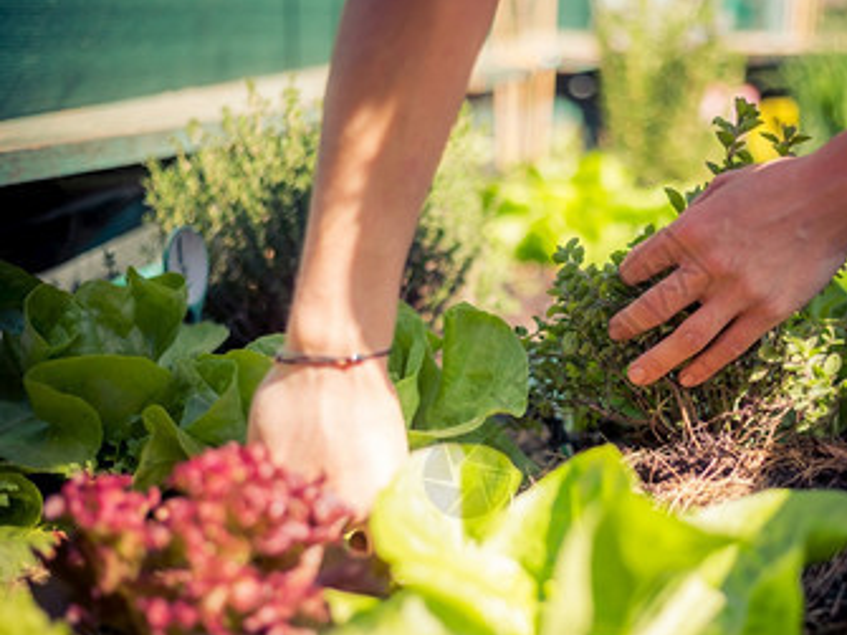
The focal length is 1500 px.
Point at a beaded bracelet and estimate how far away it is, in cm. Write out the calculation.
Position in the image: (327, 360)
Edge pixels: (274, 360), (390, 352)
Apparent size = sqrt((390 - 274)**2 + (360 - 352)**2) = 116 px
Real size ~ 6.2 cm
Distance from the camera = focal length * real size / apparent size = 1500 * 6.2 / 116 = 80.2 cm
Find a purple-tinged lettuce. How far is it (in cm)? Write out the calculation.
Position in the image: (203, 550)
Edge pixels: (64, 545), (322, 555)
Apparent size = sqrt((322 - 64)**2 + (555 - 545)**2) = 258 px
Real size ~ 12.3 cm
Distance from the camera = focal length * real size / apparent size = 1500 * 12.3 / 258 = 71.5 cm
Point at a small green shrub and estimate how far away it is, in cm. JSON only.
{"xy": [737, 395], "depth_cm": 93.9}
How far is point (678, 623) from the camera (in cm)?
72.0
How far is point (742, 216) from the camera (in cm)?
86.7
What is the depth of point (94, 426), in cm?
93.2
